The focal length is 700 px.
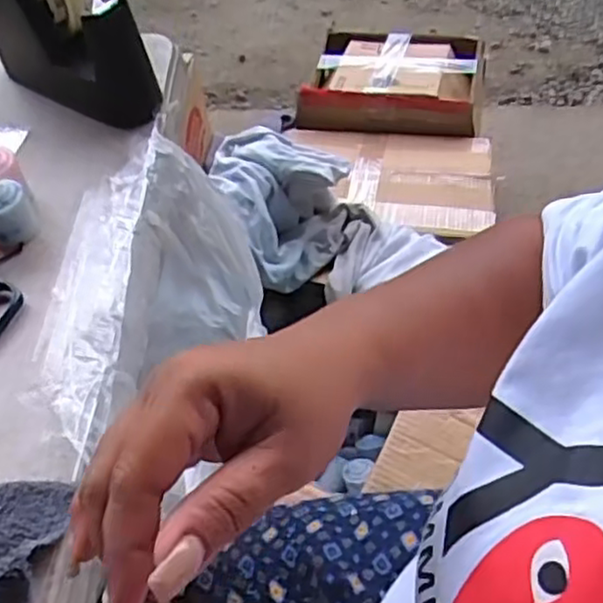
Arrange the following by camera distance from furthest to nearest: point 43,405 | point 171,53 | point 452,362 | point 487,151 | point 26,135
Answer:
1. point 487,151
2. point 171,53
3. point 26,135
4. point 43,405
5. point 452,362

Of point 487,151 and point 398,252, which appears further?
point 487,151

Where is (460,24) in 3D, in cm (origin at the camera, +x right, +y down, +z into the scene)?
(49.5, -86.5, 211.4)

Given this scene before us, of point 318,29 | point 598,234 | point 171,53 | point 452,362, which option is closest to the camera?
point 598,234

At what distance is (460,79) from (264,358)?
121.5 centimetres

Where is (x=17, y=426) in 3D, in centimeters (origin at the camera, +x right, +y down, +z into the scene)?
(-17.0, 7.4, 43.2)

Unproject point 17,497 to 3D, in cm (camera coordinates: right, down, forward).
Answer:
(-15.6, 10.8, 40.0)

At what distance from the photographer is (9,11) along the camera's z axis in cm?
59.8

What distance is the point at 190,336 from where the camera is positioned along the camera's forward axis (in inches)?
26.93

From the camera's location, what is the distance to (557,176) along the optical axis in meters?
1.642

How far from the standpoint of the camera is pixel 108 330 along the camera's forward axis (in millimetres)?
474

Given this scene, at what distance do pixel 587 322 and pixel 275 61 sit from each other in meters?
1.948

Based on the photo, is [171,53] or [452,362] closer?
[452,362]

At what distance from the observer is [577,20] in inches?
78.97

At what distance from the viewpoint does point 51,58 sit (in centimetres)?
60.3

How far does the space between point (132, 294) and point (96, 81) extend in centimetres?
19.6

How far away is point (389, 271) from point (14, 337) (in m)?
0.486

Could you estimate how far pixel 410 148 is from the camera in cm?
120.8

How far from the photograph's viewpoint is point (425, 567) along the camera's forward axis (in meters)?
0.280

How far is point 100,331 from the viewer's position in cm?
47.4

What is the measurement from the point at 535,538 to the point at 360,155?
1.152 m

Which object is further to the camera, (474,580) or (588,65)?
(588,65)

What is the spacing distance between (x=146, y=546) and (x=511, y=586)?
0.390 ft
